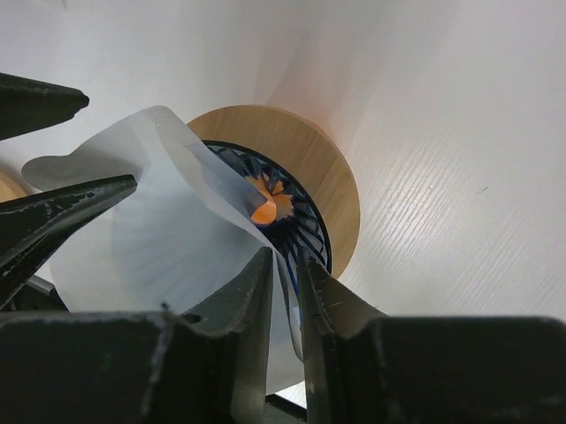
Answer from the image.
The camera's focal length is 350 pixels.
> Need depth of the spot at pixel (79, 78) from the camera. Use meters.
0.33 meters
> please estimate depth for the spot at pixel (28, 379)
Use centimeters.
3 centimeters
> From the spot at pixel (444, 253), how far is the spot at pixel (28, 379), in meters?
0.34 meters
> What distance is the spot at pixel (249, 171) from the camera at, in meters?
0.18 meters
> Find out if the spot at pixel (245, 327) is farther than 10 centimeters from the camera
no
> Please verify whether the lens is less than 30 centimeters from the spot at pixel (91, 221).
yes
